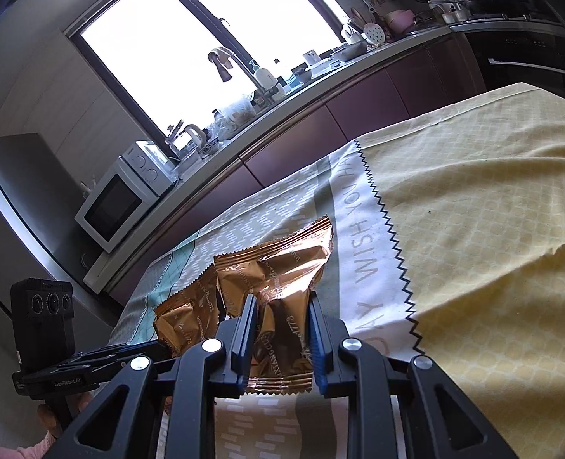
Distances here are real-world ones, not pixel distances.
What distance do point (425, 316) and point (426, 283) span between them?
0.027 metres

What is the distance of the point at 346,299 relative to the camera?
16.3 centimetres

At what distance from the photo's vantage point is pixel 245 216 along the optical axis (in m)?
0.393

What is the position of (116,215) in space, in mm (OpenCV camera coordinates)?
(-694, -68, 825)

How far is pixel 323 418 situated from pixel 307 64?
58.17 inches

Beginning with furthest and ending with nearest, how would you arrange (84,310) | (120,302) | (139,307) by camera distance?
(120,302) → (84,310) → (139,307)

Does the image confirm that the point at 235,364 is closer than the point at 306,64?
Yes

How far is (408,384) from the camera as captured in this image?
0.193 ft

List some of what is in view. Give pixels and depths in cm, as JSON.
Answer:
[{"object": "microwave", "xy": [118, 202], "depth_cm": 80.6}, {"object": "sink tap", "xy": [221, 69], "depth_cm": 84.7}]

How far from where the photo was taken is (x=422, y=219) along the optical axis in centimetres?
16.9

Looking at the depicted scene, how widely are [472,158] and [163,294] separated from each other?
47.2 centimetres

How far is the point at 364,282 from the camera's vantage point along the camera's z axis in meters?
0.164

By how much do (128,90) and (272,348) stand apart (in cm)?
154.8

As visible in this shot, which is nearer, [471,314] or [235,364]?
[235,364]

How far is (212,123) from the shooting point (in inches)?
45.16

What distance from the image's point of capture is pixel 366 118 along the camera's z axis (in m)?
0.774

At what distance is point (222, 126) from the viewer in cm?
110.8

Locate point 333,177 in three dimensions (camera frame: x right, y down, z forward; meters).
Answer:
(0.064, -0.067, 0.294)
